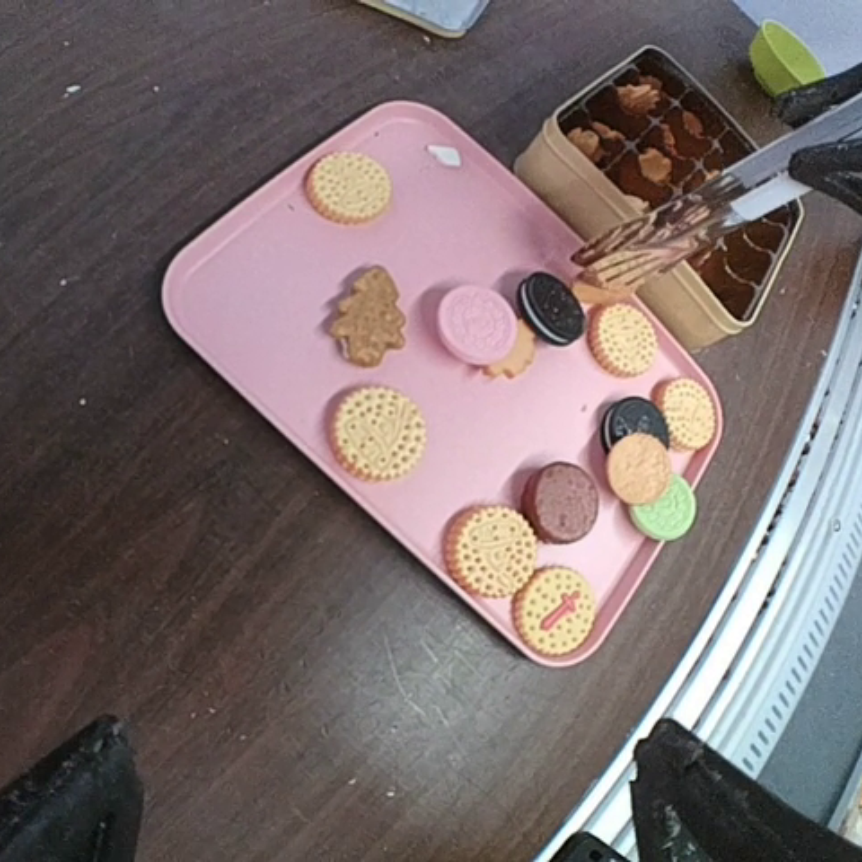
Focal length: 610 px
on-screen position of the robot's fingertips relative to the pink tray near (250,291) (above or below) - below
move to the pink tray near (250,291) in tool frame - left: 72 millimeters / up: 37 millimeters / forward: 247 millimeters
